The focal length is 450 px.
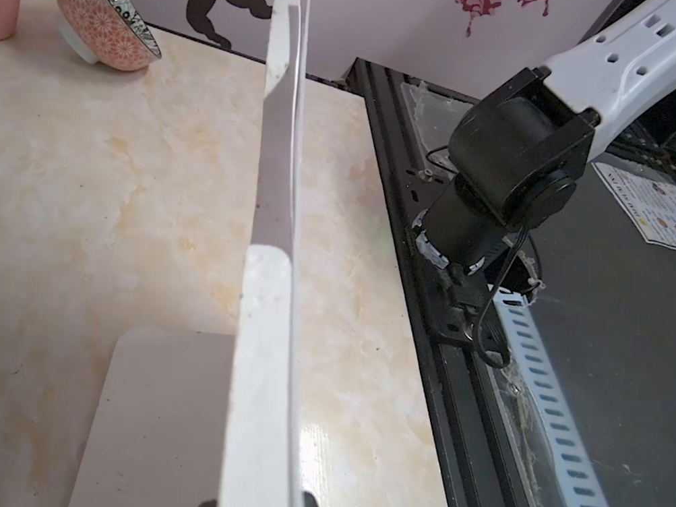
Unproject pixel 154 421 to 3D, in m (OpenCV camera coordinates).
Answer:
(-0.107, 0.092, 0.245)

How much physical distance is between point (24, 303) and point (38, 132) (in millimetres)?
160

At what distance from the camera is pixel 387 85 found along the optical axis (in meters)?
0.65

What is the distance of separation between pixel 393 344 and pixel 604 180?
512mm

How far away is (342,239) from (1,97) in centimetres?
32.0

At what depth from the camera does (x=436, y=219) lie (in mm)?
429

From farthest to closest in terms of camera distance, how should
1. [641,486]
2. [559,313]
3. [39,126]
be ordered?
1. [559,313]
2. [641,486]
3. [39,126]

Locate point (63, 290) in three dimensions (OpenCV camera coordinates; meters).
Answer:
(-0.181, 0.023, 0.269)

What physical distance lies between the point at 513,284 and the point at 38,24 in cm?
53.6

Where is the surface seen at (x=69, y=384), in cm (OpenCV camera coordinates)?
(-15.6, 7.2, 23.7)

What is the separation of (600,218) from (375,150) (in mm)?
312

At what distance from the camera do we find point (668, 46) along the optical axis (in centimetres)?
34.7

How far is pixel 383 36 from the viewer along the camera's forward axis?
2.120 ft

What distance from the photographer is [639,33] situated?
13.96 inches

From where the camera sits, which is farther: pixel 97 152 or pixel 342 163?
pixel 342 163

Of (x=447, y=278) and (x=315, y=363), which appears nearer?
(x=315, y=363)

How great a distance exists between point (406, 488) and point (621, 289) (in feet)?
1.25

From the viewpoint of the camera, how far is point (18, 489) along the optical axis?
195 mm

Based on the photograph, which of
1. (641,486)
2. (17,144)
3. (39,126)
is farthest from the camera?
(641,486)

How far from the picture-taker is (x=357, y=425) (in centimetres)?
31.4

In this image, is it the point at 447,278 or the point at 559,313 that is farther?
the point at 559,313

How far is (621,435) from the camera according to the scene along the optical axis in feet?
1.37

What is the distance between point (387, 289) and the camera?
0.41 metres
